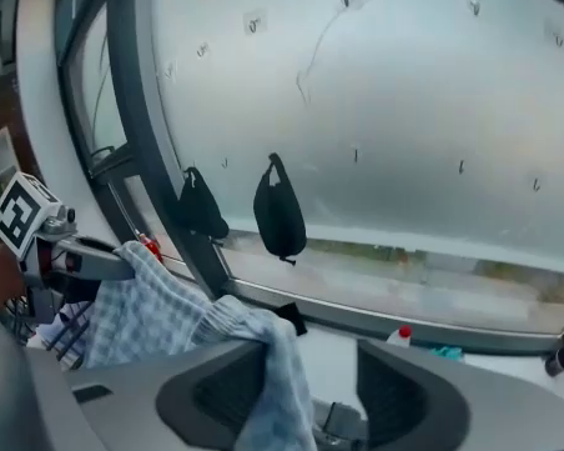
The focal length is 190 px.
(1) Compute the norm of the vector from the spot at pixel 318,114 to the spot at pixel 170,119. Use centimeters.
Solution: Roughly 48.4cm.
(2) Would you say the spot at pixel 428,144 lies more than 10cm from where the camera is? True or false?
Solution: true
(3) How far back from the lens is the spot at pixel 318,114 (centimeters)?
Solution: Approximately 36.1cm.
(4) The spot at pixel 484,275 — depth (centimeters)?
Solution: Estimated at 38.6cm.
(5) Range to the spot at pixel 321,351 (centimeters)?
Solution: Looks like 57.0cm.
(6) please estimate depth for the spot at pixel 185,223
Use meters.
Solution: Roughly 0.661m.
